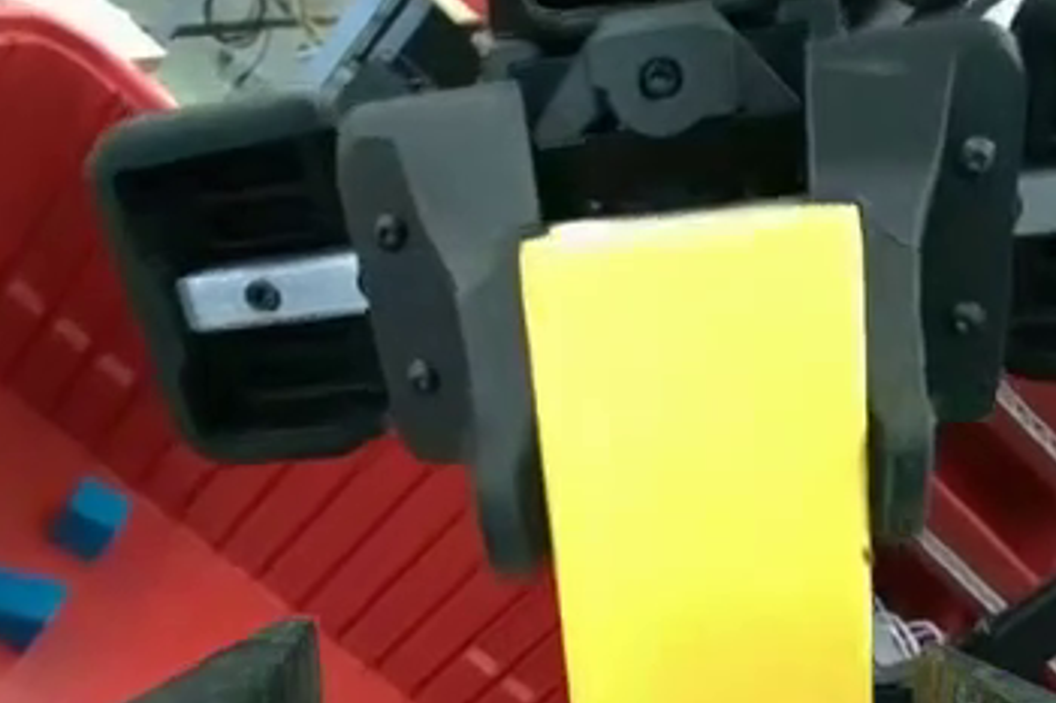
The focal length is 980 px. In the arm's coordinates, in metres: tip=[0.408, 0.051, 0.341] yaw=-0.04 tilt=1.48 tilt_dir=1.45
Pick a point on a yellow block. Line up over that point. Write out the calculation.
Yellow block: pixel (689, 306)
Going straight down, the gripper lands at: (611, 662)
Gap right in the picture ≈ -0.023 m (measured parallel to the ground, though from here the point appears right of the landing spot)
Gap up in the picture ≈ -0.002 m
Picture right, in the arm's axes = (cos(yaw), sin(yaw)) = (cos(-0.04), sin(-0.04)) = (0.999, -0.040)
Picture up, in the arm's axes = (-sin(yaw), cos(yaw)) = (0.040, 0.999)
Move = gap right × picture right + gap up × picture up = -0.023 × (0.999, -0.040) + (-0.002) × (0.040, 0.999) = (-0.023, -0.001) m
Target = tip + move = (0.408, 0.051) + (-0.023, -0.001) = (0.385, 0.050) m
Distance to move = √((-0.023)² + (-0.001)²) = 0.023 m
Already lined up (within 0.02 m)? 0.023 ≥ 0.02, so no
